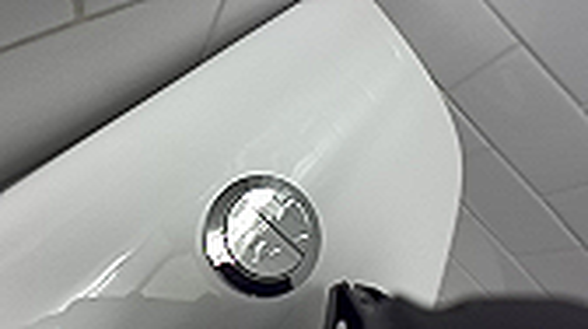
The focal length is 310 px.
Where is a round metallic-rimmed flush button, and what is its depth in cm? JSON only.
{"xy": [260, 239], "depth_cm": 15.6}
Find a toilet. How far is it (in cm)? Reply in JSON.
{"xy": [264, 190], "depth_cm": 16.7}
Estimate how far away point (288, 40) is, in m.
0.216
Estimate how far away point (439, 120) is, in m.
0.258
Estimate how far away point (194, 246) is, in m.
0.142
